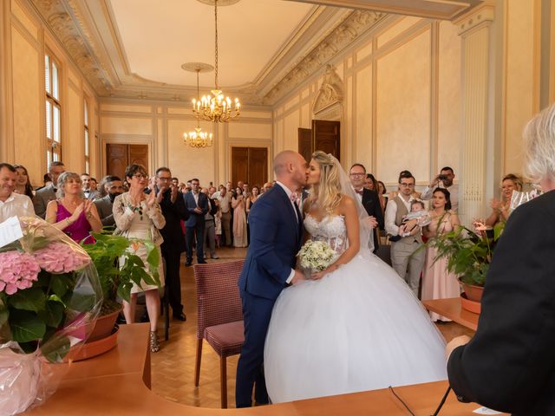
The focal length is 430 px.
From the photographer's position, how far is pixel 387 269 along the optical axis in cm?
273

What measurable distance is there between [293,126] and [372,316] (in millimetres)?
11115

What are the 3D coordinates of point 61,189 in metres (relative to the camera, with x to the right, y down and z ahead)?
(-1.89, -0.16, 3.73)

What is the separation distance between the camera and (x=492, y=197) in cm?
479

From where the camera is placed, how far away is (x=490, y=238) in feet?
6.68

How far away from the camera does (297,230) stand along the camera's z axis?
2.71 metres

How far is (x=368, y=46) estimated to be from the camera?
26.7ft

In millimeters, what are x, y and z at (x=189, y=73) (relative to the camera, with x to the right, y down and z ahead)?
(-2568, -3933, 12461)

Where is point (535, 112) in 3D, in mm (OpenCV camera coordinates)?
(2885, -1072, 4777)

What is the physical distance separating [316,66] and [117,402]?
10.2 m

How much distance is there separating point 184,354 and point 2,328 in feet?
9.34

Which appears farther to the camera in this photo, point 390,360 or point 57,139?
point 57,139

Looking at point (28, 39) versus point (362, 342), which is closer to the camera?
point (362, 342)

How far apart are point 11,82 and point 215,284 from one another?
16.9ft

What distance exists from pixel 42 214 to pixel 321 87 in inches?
282

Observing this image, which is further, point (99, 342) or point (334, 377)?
point (334, 377)

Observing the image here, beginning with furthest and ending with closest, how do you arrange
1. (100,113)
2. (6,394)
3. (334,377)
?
(100,113), (334,377), (6,394)

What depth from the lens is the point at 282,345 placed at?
7.73 ft

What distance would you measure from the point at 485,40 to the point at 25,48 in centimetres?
669

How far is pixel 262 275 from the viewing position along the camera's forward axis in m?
2.59

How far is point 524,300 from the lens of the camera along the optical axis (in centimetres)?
69

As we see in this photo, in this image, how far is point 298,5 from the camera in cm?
805

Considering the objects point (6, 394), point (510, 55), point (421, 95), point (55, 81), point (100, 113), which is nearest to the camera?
point (6, 394)
